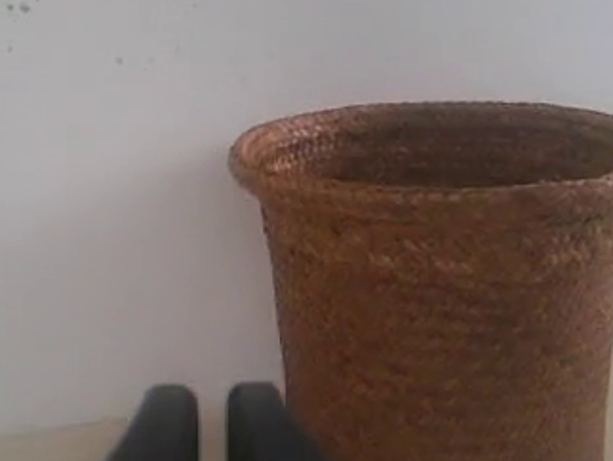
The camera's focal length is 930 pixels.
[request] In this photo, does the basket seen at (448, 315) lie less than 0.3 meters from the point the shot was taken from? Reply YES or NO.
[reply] NO
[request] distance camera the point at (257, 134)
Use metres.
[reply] roughly 0.631 meters
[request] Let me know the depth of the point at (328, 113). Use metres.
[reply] roughly 0.676 meters
